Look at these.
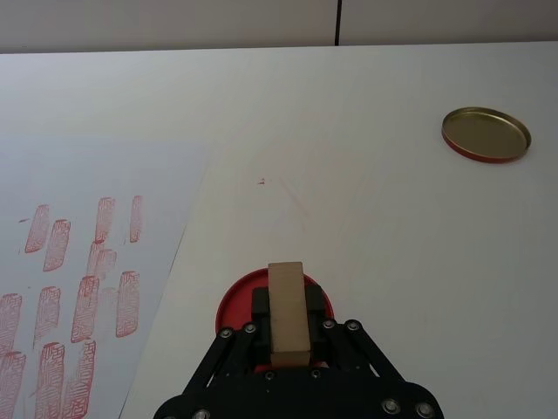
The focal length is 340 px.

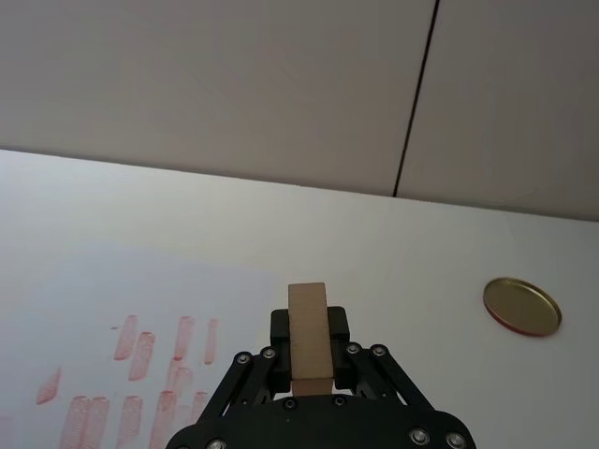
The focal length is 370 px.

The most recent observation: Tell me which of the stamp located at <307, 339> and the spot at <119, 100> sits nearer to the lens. The stamp located at <307, 339>.
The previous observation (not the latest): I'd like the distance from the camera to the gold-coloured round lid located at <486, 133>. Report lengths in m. 0.287 meters.
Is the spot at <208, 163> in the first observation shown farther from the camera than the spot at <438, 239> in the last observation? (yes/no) No.
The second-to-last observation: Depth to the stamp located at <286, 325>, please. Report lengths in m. 0.154 meters.
